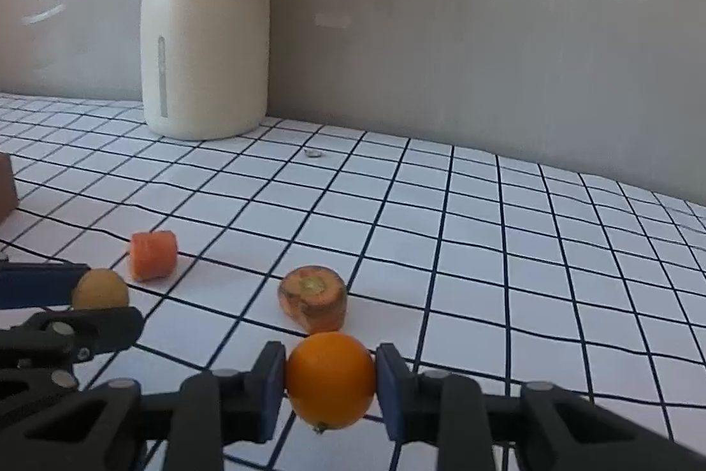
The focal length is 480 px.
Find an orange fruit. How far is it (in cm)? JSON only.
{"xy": [329, 370], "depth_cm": 12.4}
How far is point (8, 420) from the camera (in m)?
0.086
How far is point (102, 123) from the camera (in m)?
0.482
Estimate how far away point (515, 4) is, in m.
0.403
